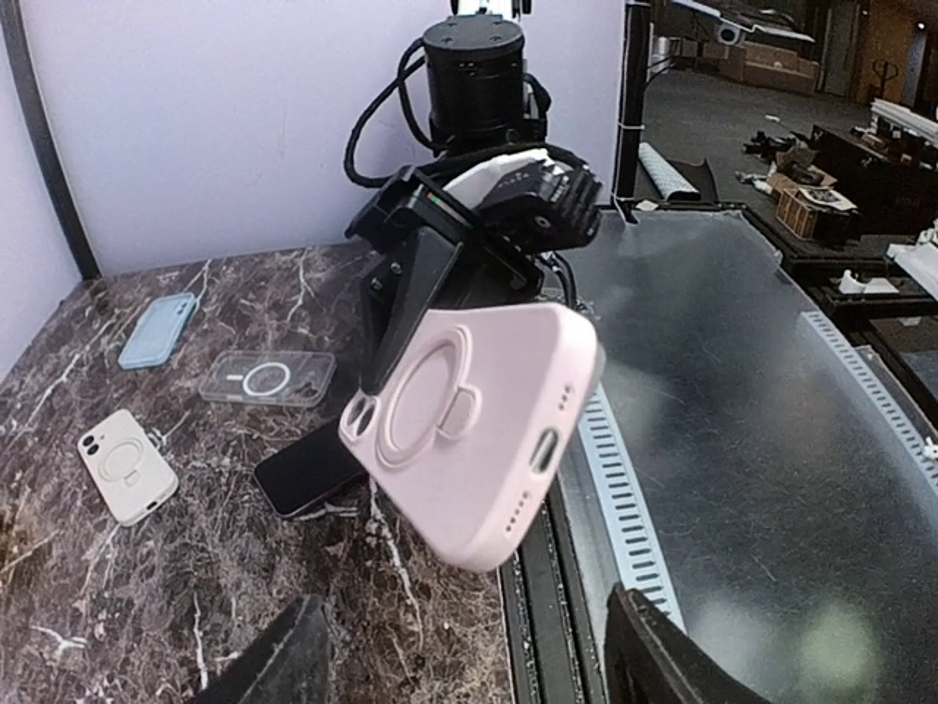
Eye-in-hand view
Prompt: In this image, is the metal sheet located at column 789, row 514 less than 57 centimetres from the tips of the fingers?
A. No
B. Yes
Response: B

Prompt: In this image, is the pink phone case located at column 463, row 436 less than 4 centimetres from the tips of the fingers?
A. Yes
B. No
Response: B

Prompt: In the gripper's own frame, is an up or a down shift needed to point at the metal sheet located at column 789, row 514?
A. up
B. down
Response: B

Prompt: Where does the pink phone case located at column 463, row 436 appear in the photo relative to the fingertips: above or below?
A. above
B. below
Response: A

